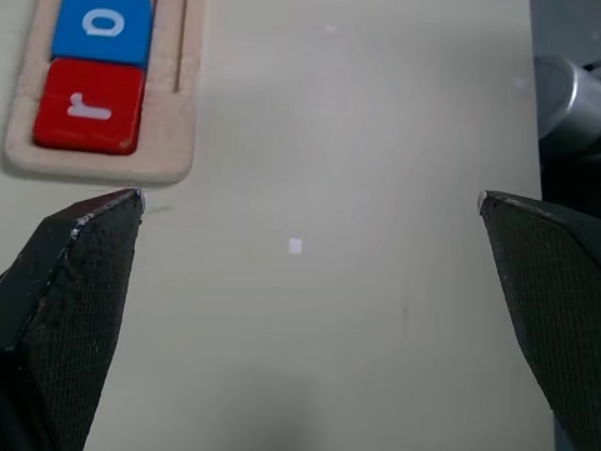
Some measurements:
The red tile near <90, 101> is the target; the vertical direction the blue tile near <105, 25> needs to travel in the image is down.
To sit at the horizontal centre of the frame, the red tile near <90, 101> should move right.
